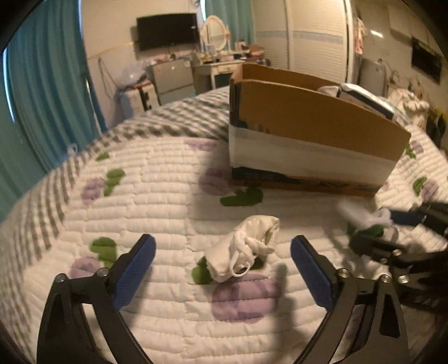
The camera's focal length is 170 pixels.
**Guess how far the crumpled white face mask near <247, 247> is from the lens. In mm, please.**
108

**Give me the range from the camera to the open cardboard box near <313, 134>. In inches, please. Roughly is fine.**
5

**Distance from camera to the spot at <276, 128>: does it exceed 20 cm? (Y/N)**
N

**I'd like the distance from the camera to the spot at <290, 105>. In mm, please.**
115

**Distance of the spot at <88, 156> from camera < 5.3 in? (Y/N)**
N

